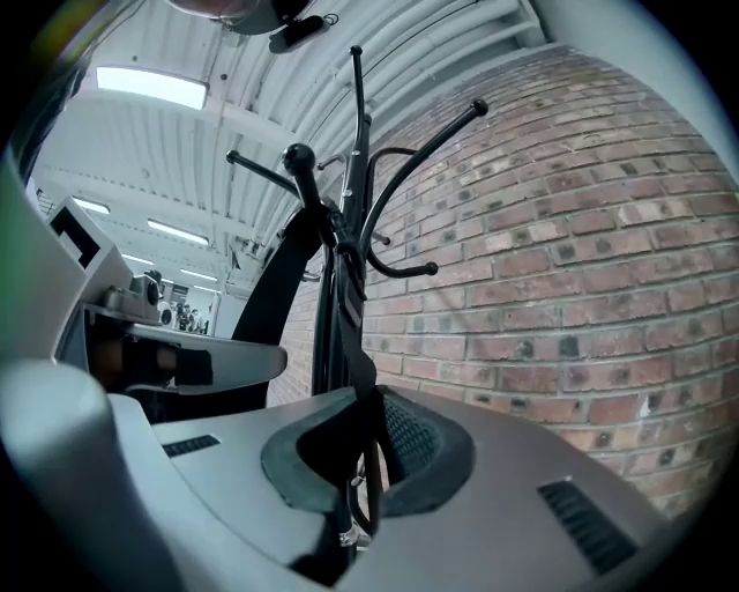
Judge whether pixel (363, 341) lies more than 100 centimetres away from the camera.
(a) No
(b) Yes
(a) No
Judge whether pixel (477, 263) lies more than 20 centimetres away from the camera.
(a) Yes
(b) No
(a) Yes
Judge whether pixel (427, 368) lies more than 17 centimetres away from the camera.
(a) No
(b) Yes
(b) Yes
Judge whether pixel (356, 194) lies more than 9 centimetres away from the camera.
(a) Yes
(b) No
(a) Yes
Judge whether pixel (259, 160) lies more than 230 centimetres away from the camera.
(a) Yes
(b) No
(b) No
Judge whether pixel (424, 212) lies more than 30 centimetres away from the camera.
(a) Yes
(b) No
(a) Yes
